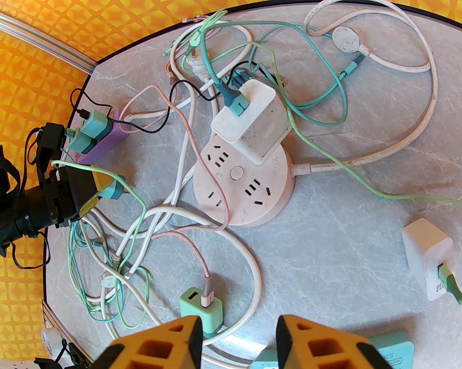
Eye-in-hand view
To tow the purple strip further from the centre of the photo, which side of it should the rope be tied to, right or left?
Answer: left
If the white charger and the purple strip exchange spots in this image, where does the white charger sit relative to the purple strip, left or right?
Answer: left
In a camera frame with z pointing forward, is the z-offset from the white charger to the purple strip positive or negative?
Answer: positive
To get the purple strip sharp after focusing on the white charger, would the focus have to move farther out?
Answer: yes
